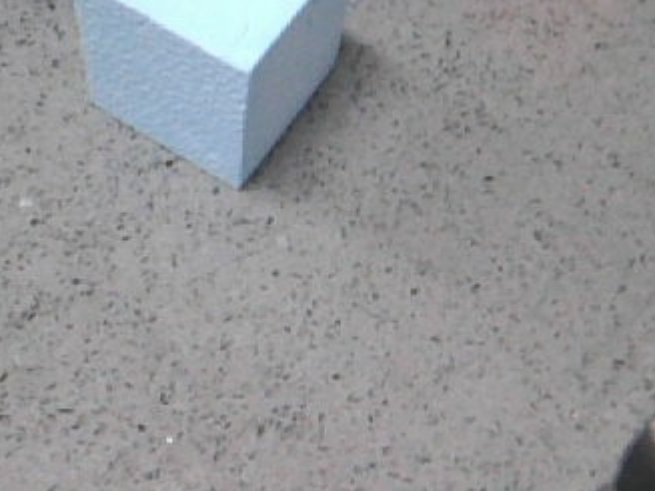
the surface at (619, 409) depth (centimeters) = 29.4
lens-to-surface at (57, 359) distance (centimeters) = 27.9
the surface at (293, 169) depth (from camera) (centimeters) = 32.0
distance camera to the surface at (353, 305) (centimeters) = 29.9
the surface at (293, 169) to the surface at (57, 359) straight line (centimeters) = 9.7
